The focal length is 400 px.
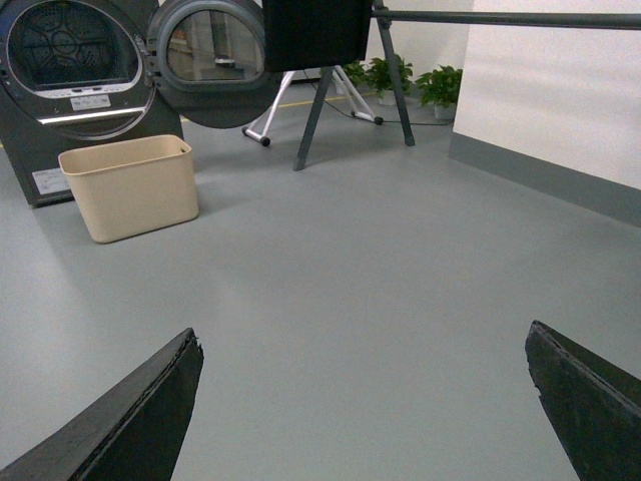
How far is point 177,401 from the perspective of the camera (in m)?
0.087

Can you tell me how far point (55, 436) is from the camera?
2.56 inches

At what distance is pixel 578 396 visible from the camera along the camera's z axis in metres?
0.081

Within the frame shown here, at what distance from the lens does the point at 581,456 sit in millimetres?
82

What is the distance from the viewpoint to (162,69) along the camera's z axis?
134.0 centimetres

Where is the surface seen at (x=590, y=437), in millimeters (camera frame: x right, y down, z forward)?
(54, 38, 79)

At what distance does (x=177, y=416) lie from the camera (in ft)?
0.287

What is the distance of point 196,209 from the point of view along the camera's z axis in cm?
136.4

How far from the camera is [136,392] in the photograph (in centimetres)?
7.5

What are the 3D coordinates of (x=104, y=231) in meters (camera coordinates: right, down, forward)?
(-0.648, -0.040, 1.187)

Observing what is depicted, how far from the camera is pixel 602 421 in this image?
0.248 ft

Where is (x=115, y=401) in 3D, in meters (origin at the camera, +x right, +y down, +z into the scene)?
(-0.038, 0.029, 0.073)
